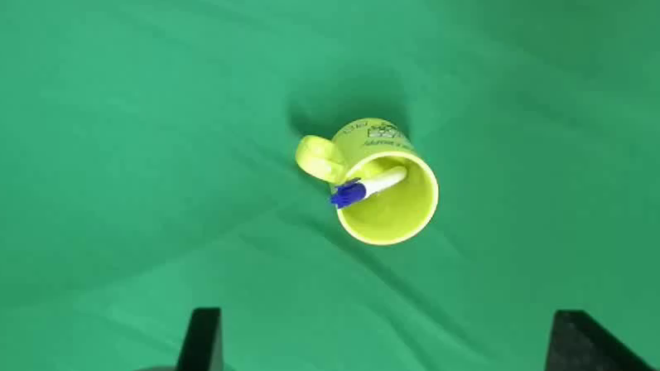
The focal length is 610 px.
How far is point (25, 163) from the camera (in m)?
0.58
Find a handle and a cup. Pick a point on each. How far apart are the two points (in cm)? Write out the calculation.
Handle: pixel (317, 156), depth ≈ 51.7 cm
Cup: pixel (368, 147), depth ≈ 51.2 cm
Offset in the image plane ≈ 4.3 cm
Depth offset = 51.7 − 51.2 = 0.5 cm
Straight-line distance = √(offset in the image plane² + depth offset²) = √(4.3² + 0.5²) = 4.3 cm
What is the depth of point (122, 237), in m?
0.63
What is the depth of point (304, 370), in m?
0.73
